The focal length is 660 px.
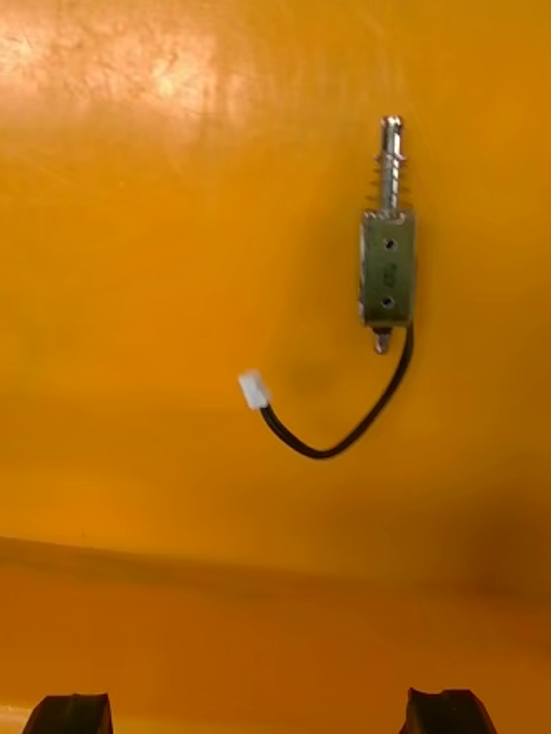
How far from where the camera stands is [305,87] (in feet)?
0.580

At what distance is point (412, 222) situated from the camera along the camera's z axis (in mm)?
171

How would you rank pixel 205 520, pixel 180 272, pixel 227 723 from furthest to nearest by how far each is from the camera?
pixel 205 520 → pixel 180 272 → pixel 227 723

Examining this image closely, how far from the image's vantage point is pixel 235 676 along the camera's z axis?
17.3cm

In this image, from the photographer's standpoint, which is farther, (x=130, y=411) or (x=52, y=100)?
(x=130, y=411)

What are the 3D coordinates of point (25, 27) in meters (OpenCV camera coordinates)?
(-0.065, -0.088, 0.172)

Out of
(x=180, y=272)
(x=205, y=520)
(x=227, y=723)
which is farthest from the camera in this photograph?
(x=205, y=520)

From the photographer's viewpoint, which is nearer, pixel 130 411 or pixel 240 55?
pixel 240 55

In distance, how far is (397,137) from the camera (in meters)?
0.176

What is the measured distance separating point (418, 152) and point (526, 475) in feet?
0.344

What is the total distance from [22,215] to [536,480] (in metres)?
0.175

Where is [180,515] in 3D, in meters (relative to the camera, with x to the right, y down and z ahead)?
(-0.031, 0.048, 0.210)

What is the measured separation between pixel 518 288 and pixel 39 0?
0.151 m

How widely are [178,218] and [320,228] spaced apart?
0.130 feet

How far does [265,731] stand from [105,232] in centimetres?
14.0

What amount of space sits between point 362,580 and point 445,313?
0.093 meters

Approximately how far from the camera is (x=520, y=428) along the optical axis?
0.204 metres

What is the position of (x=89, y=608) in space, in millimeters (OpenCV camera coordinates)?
(-55, 72, 189)

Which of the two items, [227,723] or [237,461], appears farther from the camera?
[237,461]

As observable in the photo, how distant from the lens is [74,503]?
8.22 inches

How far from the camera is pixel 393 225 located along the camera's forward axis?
17.0 centimetres

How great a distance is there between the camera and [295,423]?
20.3 centimetres

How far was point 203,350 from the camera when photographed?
0.643ft
